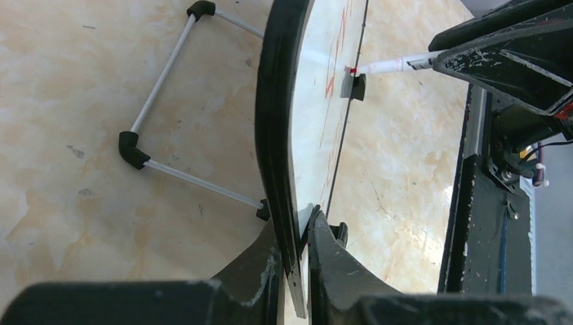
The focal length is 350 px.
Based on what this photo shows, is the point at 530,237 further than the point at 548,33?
Yes

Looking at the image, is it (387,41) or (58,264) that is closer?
(58,264)

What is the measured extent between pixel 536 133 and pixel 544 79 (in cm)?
30.4

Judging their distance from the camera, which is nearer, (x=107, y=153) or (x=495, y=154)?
(x=107, y=153)

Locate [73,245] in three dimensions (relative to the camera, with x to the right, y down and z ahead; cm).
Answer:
(-11.7, 4.6, 19.4)

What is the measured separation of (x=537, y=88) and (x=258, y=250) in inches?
8.34

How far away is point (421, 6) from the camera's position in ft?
1.732

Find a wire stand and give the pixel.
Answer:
[159,84]

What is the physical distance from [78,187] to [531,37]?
27.2 cm

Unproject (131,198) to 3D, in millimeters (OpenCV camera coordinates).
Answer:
(-95, 22, 219)

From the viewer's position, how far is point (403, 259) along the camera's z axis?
31.8 cm

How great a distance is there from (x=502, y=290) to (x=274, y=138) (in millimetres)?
404

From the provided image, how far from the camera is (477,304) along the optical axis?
0.107 feet

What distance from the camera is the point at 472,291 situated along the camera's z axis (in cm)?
34.9

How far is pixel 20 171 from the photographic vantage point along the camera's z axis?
0.195m

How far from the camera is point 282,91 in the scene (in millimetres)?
71

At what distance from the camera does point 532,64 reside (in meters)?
0.201

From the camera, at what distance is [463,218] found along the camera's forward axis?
15.30 inches
